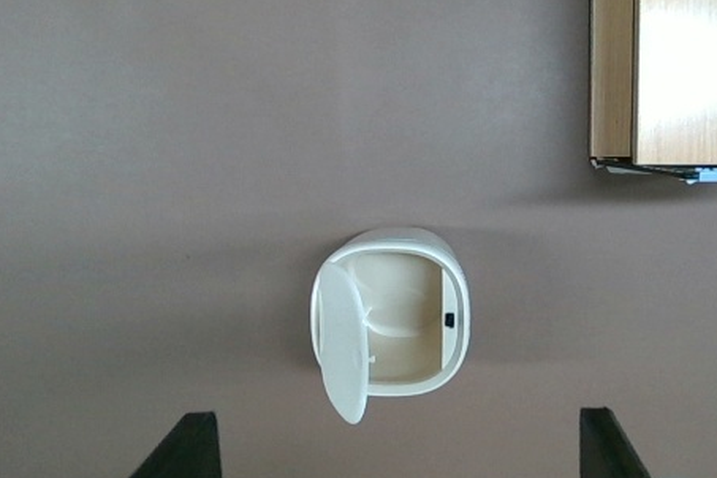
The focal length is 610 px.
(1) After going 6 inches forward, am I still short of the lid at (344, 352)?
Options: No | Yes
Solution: Yes
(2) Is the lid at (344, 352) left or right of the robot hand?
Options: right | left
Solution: left
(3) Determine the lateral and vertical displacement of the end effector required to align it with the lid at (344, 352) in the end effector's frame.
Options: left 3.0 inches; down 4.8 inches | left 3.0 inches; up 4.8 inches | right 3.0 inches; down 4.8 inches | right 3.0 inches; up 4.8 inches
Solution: left 3.0 inches; down 4.8 inches
